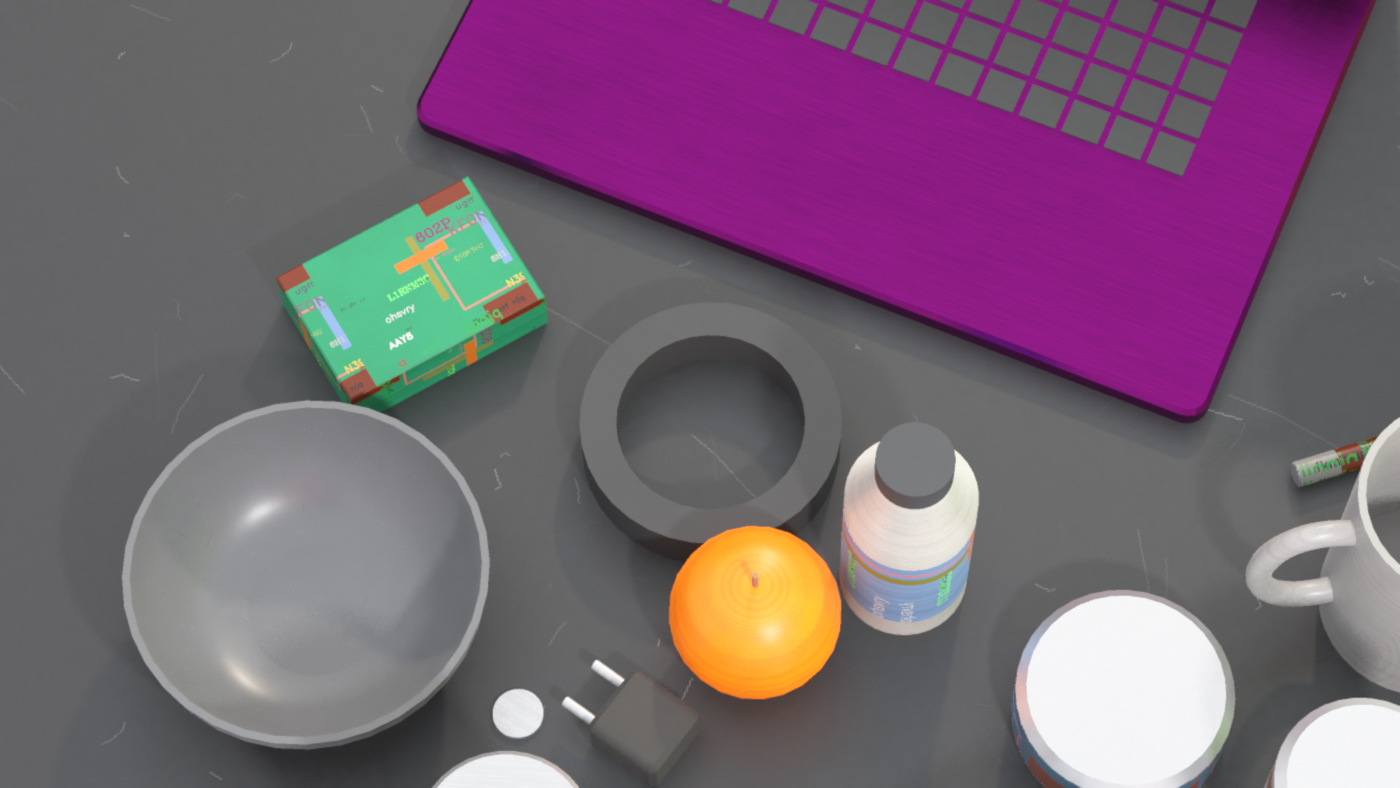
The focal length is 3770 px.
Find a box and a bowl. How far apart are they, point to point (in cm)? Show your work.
Box: pixel (413, 299), depth ≈ 153.6 cm
Bowl: pixel (306, 574), depth ≈ 151.3 cm
Gap across the image ≈ 11.8 cm
Depth gap = 153.6 − 151.3 = 2.3 cm
Total distance = √(gap across the image² + depth gap²) = √(11.8² + 2.3²) = 12.0 cm
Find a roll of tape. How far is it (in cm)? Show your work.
Location: (696, 342)
Edge pixels: (583, 458), (838, 396)
Apparent size = √((838 − 583)² + (458 − 396)²) = 262 px
Actual size ≈ 10.6 cm
Depth = focal length × actual size ÷ apparent size = 3770 × 10.6 ÷ 262 = 152.5 cm
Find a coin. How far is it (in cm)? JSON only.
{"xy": [518, 713], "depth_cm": 149.1}
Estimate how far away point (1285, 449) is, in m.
1.535
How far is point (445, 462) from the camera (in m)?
1.484
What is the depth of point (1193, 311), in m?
1.547
